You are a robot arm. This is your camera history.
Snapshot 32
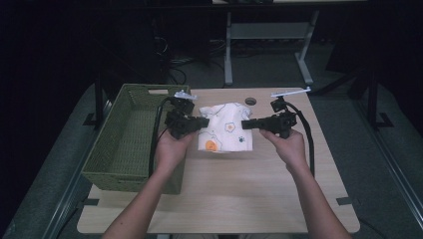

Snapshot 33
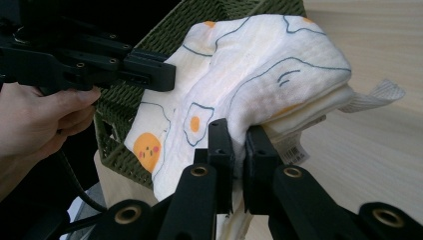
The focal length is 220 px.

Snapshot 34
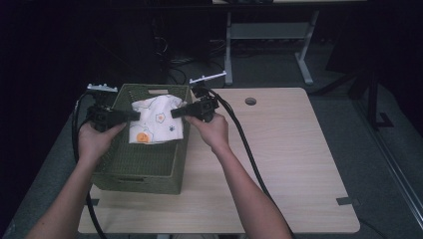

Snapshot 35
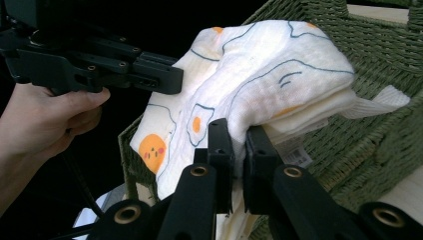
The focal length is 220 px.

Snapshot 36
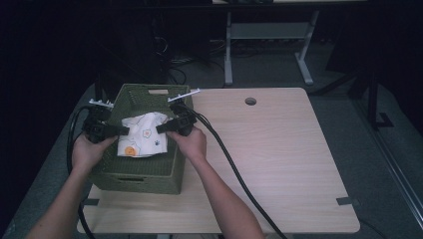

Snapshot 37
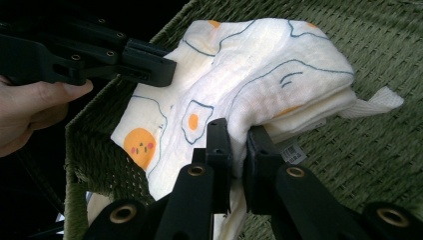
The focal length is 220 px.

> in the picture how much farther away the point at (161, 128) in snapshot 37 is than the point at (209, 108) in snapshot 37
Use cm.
4.1
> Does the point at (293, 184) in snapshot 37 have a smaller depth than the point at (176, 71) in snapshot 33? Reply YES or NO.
YES
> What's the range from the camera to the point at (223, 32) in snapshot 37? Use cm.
16.5
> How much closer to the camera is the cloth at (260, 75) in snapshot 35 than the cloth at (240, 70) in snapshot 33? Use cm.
2.0
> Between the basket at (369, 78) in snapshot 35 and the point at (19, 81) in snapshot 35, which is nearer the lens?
point at (19, 81) in snapshot 35
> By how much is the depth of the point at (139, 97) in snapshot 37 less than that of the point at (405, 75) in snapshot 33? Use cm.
7.4
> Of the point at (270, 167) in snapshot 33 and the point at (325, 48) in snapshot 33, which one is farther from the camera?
point at (325, 48) in snapshot 33
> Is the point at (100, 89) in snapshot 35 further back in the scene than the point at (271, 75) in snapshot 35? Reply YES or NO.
YES
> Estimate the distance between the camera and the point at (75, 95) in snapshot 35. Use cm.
18.1
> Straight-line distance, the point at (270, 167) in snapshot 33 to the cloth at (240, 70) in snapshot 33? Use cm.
6.9
